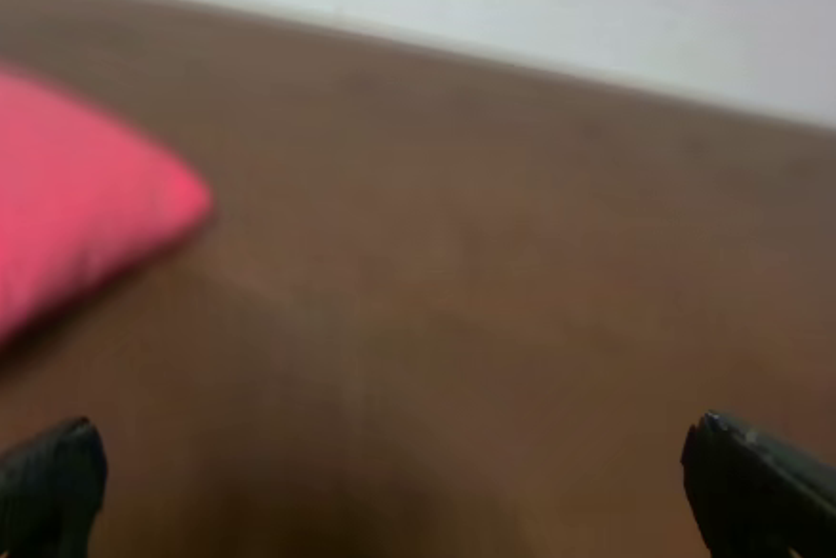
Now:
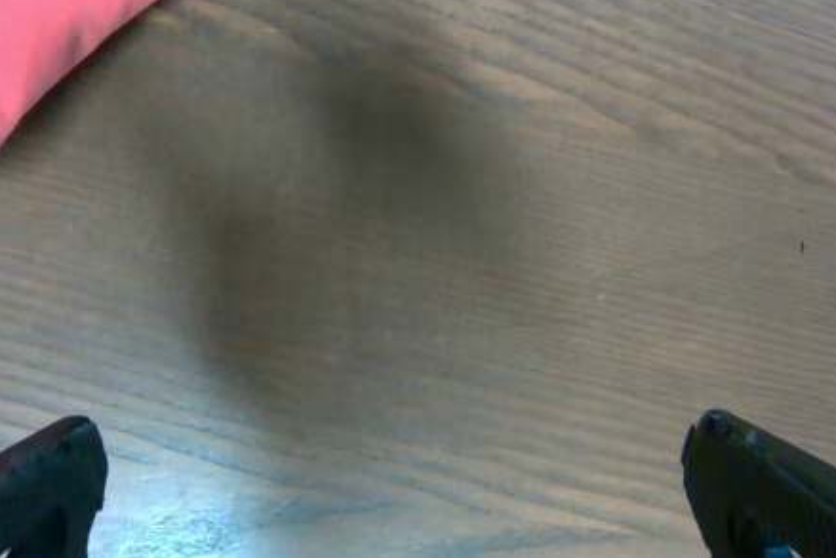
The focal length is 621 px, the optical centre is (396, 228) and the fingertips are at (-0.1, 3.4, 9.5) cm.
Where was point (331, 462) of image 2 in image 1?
out of view
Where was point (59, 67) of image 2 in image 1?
[66, 286]
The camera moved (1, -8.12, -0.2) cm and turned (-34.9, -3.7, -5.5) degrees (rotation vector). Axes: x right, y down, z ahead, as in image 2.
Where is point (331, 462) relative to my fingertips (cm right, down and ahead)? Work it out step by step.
Same point in image 1: out of view, so can't triangulate
Depth ≈ 24.4 cm
Right of the camera = (x − centre x) × depth ÷ focal length = (331 − 396) × 24.4 ÷ 621 = -2.6 cm
Down from the camera = (y − centre y) × depth ÷ focal length = (462 − 228) × 24.4 ÷ 621 = 9.2 cm
Offset = (right, down, depth) − fingertips = (-2.6, 9.2, 24.4) − (-0.1, 3.4, 9.5) = (-2.5, 5.8, 14.9) cm
Between the fingers? no
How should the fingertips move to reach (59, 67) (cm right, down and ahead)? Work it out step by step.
Same point in image 1: (66, 286)
Lens distortion: small
Corrected for the turn = (66, 286) rotated by (34.9, 3.7, 5.5) degrees = (85, -156)
Disparity in y = -156 − 67 = -223 px
Pixels from centre = -156 − 228 = -384 px
Depth = (focal length × move down − pixels from centre × move ahead) ÷ disparity = (621 × (-8.12) − (-384) × (-0.2)) ÷ (-223) = (-5042.52 − 76.8) ÷ (-223) = -5119.32 ÷ (-223) = 23.0 cm
Right of the camera = (x − centre x) × depth ÷ focal length = (59 − 396) × 23.0 ÷ 621 = -12.5 cm
Down from the camera = (y − centre y) × depth ÷ focal length = (67 − 228) × 23.0 ÷ 621 = -6.0 cm
Offset = (right, down, depth) − fingertips = (-12.5, -6.0, 23.0) − (-0.1, 3.4, 9.5) = (-12.4, -9.4, 13.5) cm
Between the fingers? no
